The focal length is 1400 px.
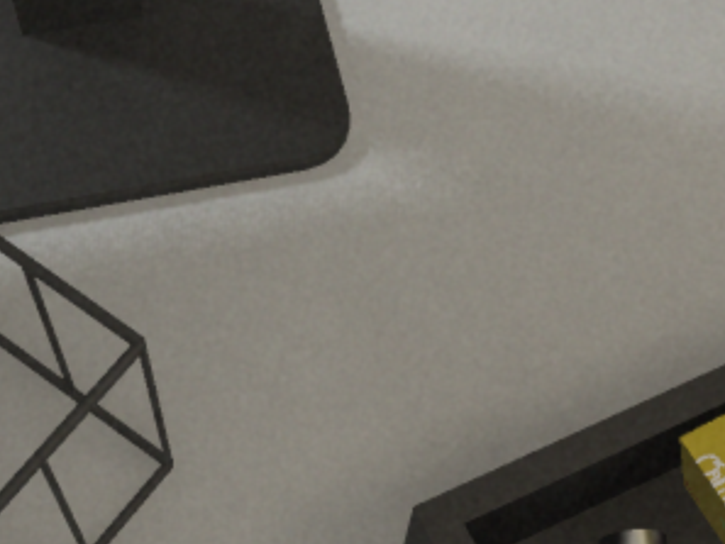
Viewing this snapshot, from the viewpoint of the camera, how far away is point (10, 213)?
60.3cm

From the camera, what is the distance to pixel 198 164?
61.7cm

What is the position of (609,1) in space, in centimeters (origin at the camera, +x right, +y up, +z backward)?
(11.9, 13.0, -68.1)

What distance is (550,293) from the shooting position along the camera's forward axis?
60.7 cm

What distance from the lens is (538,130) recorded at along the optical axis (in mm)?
645

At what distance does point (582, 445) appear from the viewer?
1.624 ft

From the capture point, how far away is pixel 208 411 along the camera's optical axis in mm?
574

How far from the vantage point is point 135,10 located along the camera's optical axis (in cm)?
64.7

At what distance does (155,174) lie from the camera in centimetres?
61.4

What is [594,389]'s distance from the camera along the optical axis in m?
0.587
